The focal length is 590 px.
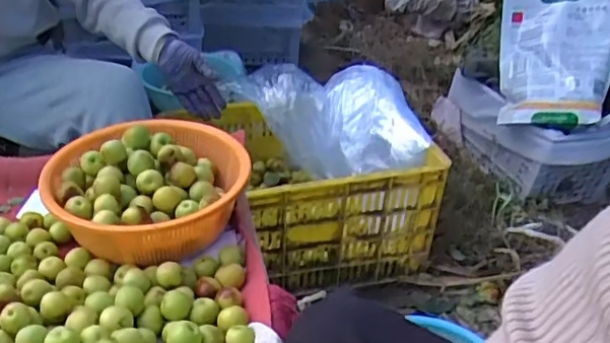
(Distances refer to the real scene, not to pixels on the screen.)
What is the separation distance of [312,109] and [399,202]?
33.9 centimetres

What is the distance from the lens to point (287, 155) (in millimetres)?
1397

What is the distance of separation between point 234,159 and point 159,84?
751mm

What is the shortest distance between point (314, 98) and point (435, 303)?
1.688 feet

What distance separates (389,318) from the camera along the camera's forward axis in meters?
0.56

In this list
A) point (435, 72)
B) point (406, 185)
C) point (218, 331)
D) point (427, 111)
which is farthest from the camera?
point (435, 72)

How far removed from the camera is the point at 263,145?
139.4 cm

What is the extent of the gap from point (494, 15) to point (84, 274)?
6.747 ft

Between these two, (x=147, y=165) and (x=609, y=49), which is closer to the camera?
(x=147, y=165)

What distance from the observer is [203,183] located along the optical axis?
2.571 ft

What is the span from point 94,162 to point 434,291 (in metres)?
0.78

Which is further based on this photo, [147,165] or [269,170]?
[269,170]

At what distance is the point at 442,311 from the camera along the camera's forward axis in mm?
1241

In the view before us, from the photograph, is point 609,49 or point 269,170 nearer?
point 269,170

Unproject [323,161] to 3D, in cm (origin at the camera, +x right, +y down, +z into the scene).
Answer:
(3.7, -2.0, 141.0)

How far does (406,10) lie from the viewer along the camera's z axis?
2.34 m

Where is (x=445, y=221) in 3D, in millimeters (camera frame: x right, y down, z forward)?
(312, 119, 1409)

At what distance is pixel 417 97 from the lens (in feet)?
6.27

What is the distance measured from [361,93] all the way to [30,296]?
0.87 metres

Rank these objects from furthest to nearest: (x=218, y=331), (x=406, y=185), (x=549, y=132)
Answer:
(x=549, y=132) → (x=406, y=185) → (x=218, y=331)

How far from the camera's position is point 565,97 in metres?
1.55

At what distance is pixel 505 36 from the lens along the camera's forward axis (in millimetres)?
1606

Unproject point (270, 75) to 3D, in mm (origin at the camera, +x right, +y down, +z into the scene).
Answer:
(-85, -220, 1389)
